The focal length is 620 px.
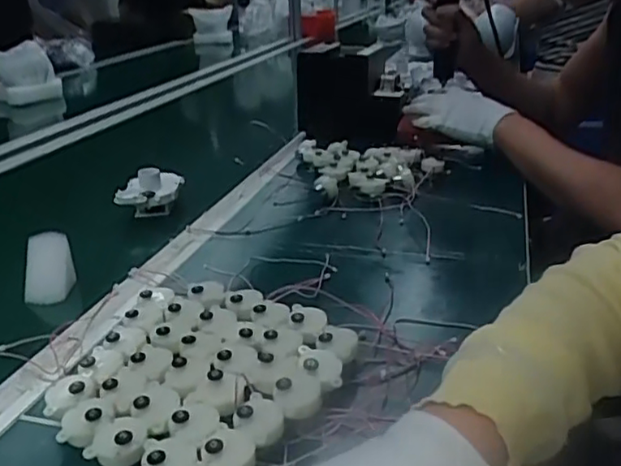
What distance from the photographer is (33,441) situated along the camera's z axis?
0.419 metres

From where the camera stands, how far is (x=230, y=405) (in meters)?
0.407

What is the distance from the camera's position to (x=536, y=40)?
6.745 ft

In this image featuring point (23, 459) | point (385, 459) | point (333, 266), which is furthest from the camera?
point (333, 266)

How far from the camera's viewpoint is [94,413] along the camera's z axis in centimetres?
39.5

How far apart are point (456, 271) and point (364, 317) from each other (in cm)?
14.7

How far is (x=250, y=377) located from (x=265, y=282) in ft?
0.717

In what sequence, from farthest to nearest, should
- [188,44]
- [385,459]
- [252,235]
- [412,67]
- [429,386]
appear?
[188,44] > [412,67] > [252,235] > [429,386] > [385,459]

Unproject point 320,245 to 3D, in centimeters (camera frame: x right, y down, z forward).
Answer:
(1.0, 1.3, 66.3)

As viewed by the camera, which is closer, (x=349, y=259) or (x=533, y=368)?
(x=533, y=368)

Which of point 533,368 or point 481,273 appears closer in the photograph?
point 533,368

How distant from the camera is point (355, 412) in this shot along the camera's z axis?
429mm

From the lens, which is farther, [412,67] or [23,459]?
[412,67]

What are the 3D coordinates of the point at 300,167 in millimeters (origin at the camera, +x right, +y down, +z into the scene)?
(-14, -93, 883)

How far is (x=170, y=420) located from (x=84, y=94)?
154.3 centimetres

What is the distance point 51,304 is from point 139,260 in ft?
0.795

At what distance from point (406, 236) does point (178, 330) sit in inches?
11.73

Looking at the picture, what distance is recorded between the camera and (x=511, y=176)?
2.681 feet

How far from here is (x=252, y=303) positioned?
514mm

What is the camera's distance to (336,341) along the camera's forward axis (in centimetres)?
46.2

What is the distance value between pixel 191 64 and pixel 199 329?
1641 millimetres

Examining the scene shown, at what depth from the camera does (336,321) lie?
0.499m

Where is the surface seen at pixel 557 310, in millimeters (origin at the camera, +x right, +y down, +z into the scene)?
(139, 44, 352)
